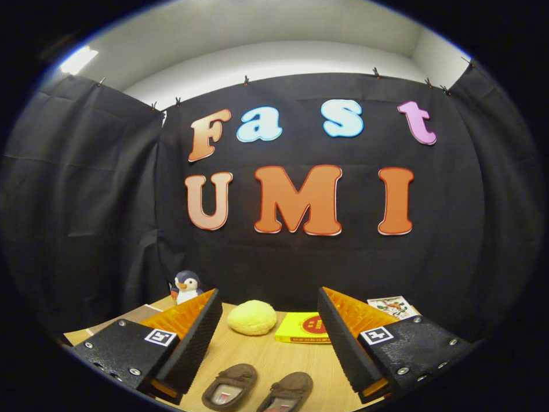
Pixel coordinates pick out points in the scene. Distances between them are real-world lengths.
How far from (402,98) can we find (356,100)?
274 mm

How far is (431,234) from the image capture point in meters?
0.60

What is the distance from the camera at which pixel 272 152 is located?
0.83 metres

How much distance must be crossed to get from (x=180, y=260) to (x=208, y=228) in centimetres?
33.8

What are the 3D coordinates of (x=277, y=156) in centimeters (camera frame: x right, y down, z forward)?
(1.6, -25.0, 82.2)

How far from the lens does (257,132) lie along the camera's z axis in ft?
2.84

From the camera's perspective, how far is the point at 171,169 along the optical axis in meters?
1.04

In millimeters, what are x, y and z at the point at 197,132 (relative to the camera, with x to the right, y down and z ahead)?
(-451, -505, 993)

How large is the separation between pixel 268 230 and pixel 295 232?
11.7 centimetres

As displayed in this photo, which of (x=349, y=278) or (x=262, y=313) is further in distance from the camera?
(x=349, y=278)

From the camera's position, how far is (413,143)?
0.64 m

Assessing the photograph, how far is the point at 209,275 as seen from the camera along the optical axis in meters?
0.91

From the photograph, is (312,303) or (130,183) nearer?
(312,303)

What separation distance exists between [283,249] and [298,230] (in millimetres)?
111

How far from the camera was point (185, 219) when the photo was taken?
0.99 m

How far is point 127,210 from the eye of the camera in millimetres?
861

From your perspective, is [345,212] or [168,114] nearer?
[345,212]

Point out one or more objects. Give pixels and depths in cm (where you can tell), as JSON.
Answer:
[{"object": "pale flat sheet", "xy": [133, 315]}, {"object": "printed card", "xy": [393, 306], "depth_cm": 46.6}, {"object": "table", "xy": [266, 359]}, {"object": "small penguin toy", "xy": [186, 285], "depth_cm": 60.9}]
